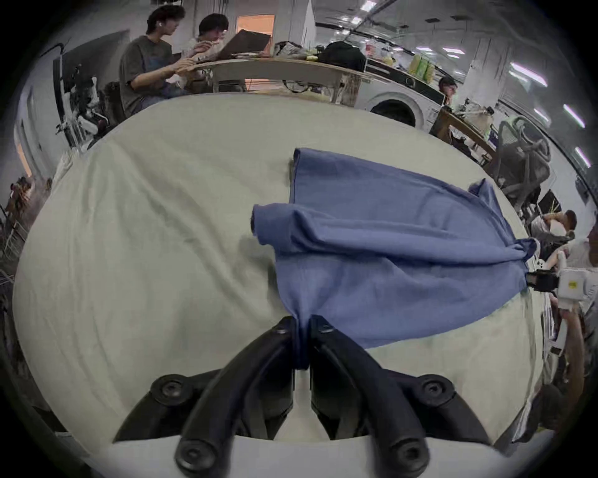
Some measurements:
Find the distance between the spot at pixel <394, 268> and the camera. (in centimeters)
approx. 14.7cm

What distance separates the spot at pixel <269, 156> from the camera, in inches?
approx. 9.8in

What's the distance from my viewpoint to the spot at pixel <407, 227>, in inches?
approx. 6.5in

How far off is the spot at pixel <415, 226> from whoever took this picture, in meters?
approx. 0.166m

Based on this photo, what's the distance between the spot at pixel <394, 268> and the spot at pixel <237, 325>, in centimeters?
approx. 14.4cm

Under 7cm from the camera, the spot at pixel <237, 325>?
no

